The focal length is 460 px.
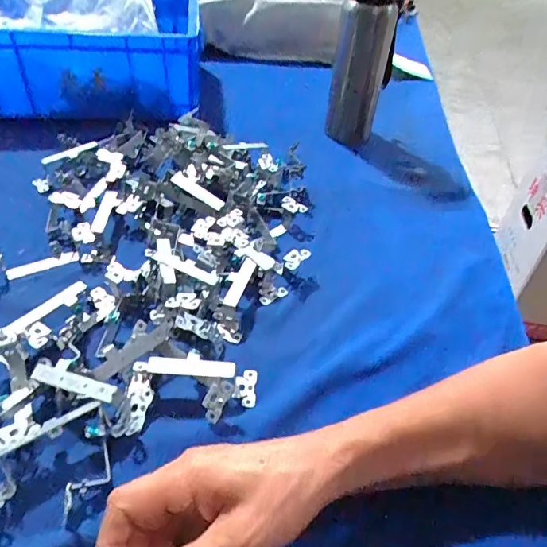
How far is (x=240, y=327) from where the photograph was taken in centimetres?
43.4

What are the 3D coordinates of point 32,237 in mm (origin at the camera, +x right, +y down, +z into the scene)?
(-259, -39, 497)

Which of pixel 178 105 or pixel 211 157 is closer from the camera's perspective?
pixel 211 157

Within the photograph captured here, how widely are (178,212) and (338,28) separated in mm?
382

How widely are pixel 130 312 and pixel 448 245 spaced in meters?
0.34

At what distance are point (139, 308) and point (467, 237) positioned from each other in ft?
1.20

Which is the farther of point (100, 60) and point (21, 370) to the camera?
point (100, 60)

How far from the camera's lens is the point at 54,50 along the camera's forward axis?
1.970ft

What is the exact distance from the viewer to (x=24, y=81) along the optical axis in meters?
0.62

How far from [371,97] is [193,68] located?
0.26 meters

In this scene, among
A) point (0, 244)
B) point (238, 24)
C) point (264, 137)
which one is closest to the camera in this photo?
point (0, 244)

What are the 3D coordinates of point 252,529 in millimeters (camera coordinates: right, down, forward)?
(-12, 143, 256)

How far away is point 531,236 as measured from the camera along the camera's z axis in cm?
109.1

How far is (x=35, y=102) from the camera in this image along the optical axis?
643 mm

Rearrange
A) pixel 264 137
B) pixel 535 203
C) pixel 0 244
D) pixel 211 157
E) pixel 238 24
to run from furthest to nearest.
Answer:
pixel 535 203 > pixel 264 137 > pixel 238 24 > pixel 211 157 > pixel 0 244

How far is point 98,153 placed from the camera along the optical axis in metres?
0.56

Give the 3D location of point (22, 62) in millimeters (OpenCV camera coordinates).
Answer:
(-331, -278, 607)

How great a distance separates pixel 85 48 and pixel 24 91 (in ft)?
0.37

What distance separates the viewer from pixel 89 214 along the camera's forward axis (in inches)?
21.11

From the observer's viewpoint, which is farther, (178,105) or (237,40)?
(237,40)

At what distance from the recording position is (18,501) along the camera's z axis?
0.32 m

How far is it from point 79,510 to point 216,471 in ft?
0.39

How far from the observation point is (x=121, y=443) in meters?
0.34
